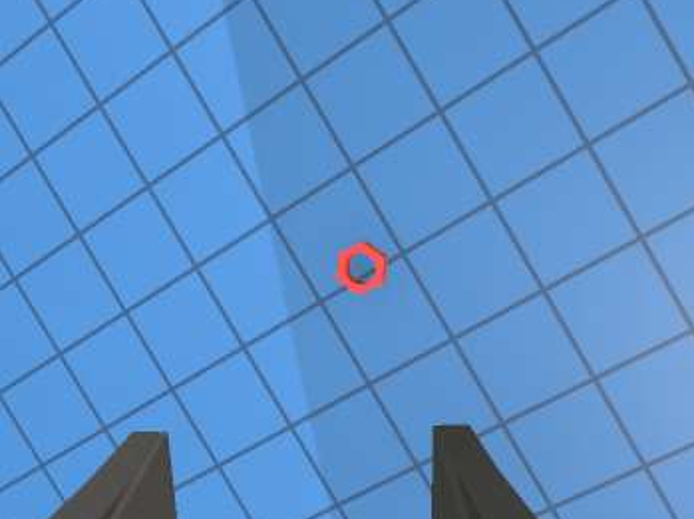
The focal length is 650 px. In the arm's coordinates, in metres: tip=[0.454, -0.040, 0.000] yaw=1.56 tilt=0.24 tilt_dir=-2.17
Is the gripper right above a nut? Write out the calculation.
Nut: at (347, 273)
Spot straight below the gripper: (324, 443)
Offset right in the image ≈ 0.008 m
Offset up in the image ≈ 0.039 m
Image right, in the arm's axes = (cos(yaw), sin(yaw)) = (cos(1.56), sin(1.56)) = (0.011, 1.000)
Image up, in the arm's axes = (-sin(yaw), cos(yaw)) = (-1.000, 0.011)
Move = offset right × image right + offset up × image up = 0.008 × (0.011, 1.000) + 0.039 × (-1.000, 0.011) = (-0.039, 0.008) m
Goal = tip + move = (0.454, -0.040) + (-0.039, 0.008) = (0.415, -0.032) m
Length of the move = √((-0.039)² + 0.008²) = 0.040 m
Lined up (within 0.02 m)? 0.040 ≥ 0.02, so no
